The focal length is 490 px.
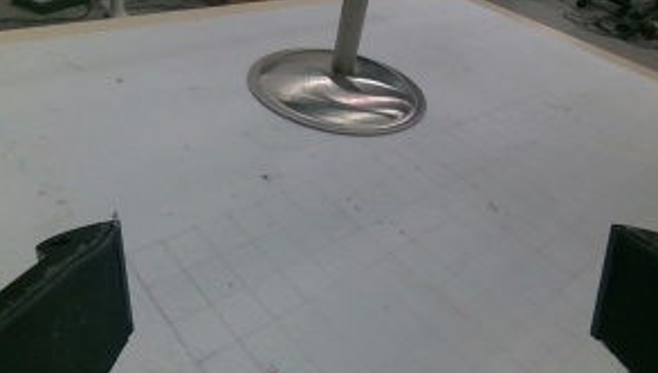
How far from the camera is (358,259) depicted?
26.2 cm

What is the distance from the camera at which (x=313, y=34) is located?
1.662ft

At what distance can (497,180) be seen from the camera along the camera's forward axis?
0.35 meters

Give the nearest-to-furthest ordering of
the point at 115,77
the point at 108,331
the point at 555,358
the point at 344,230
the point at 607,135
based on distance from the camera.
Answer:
the point at 108,331
the point at 555,358
the point at 344,230
the point at 115,77
the point at 607,135

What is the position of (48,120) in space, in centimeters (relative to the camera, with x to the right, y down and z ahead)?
(-18.5, -4.4, 31.7)

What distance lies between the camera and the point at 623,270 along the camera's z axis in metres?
0.09

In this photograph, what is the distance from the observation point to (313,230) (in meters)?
0.27

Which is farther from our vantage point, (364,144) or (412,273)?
(364,144)

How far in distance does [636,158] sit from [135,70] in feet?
1.36

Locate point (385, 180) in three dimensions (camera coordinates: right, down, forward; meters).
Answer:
(0.037, -0.003, 0.324)

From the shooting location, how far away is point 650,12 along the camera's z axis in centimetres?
307.2

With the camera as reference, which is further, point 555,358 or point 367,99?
point 367,99

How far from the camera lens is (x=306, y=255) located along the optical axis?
0.26 metres

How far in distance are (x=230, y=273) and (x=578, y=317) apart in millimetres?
182

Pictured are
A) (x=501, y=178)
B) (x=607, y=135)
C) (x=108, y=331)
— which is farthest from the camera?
(x=607, y=135)

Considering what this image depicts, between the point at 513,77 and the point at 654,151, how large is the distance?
0.480 ft

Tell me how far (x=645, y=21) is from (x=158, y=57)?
334.1 cm

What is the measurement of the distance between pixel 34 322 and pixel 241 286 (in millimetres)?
176

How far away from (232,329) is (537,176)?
0.836 ft

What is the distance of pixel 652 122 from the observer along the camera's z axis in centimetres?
47.5

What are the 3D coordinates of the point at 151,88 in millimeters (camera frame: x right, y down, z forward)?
(-135, -74, 370)

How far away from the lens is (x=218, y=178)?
0.30m

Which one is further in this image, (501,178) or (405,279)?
(501,178)
